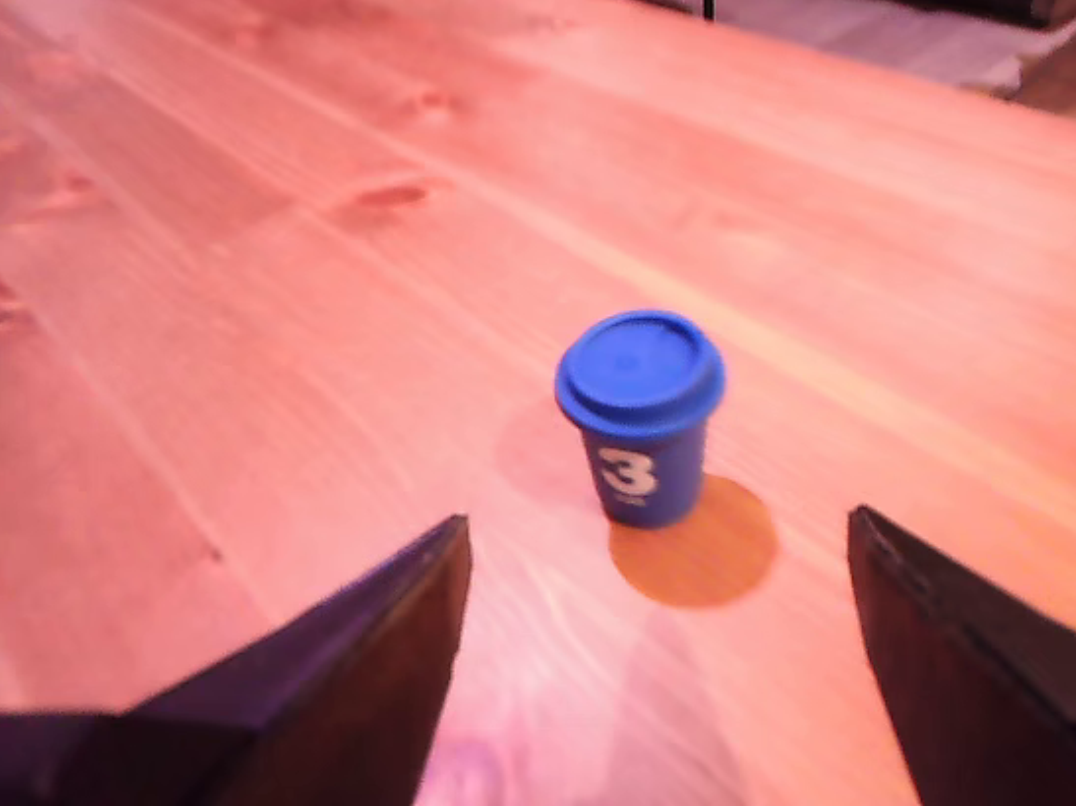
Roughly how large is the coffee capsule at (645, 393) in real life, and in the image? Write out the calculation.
True span ≈ 4.8 cm
Opposite edges: (612, 316), (694, 506)
Span in pixels = sqrt((694 - 612)^2 + (506 - 316)^2) = 207 px
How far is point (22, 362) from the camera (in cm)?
27.1
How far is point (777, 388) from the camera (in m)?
0.237
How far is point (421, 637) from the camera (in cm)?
10.6
